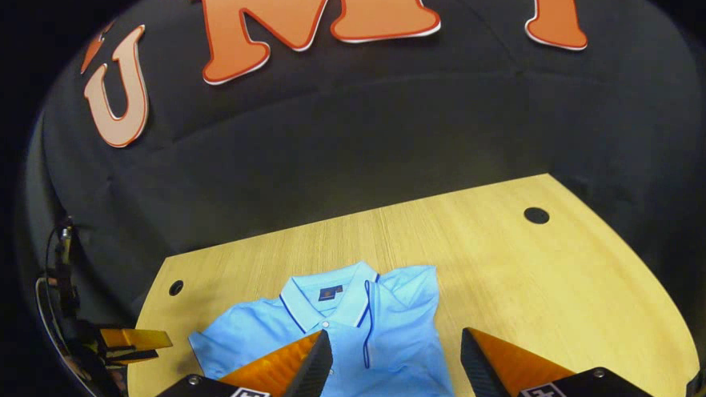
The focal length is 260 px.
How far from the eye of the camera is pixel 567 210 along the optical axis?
36.3 cm

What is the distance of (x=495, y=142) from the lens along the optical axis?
40.8 centimetres

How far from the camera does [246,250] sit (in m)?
0.525

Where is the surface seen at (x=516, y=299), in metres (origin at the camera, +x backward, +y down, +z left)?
(-0.261, 0.148, -0.213)

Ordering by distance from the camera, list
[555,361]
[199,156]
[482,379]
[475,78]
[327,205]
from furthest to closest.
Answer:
[327,205]
[199,156]
[475,78]
[555,361]
[482,379]

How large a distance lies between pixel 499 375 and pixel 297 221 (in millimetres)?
505

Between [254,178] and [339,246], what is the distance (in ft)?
0.704

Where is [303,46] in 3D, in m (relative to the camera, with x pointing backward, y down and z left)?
(-0.294, -0.242, 0.077)

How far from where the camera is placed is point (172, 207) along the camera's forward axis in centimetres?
48.5

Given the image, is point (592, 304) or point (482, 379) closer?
point (482, 379)

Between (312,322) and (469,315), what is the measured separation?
222 millimetres

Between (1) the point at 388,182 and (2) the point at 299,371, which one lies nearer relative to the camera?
(2) the point at 299,371

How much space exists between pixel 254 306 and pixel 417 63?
19.59 inches

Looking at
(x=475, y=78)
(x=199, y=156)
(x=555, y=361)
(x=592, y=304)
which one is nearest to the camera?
(x=555, y=361)

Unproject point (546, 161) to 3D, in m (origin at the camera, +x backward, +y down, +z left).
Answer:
(-0.432, -0.106, -0.407)

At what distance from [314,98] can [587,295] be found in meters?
0.510

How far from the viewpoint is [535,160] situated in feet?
1.427

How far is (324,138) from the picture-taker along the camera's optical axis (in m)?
0.406

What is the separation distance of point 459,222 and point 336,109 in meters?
0.302

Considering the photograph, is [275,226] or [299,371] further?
[275,226]

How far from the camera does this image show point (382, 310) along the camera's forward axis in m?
0.322

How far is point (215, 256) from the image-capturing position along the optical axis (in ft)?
1.755

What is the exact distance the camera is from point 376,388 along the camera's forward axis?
0.211 meters
